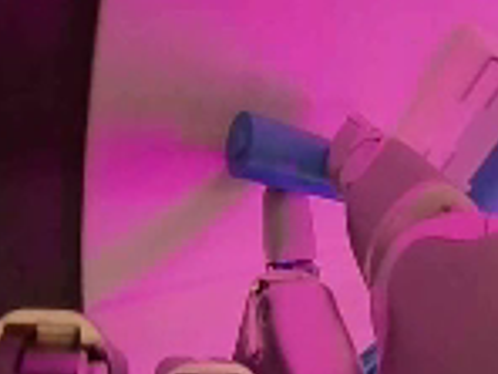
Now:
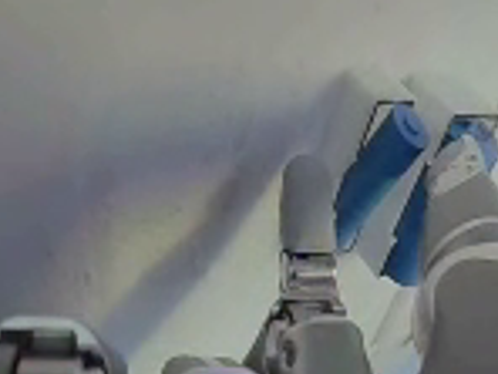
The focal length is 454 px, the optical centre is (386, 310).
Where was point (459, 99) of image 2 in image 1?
out of view
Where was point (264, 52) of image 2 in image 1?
out of view
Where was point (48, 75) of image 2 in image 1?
out of view
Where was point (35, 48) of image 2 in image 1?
out of view
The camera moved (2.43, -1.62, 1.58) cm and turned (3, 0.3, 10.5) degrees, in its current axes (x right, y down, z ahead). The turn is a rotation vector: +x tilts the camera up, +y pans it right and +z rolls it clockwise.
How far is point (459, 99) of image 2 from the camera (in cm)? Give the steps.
Match in image 1: out of view, so can't triangulate
Estimated depth ~ 15.5 cm
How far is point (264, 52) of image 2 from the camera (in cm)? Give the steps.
Match in image 1: out of view, so can't triangulate
Estimated depth ~ 10.3 cm
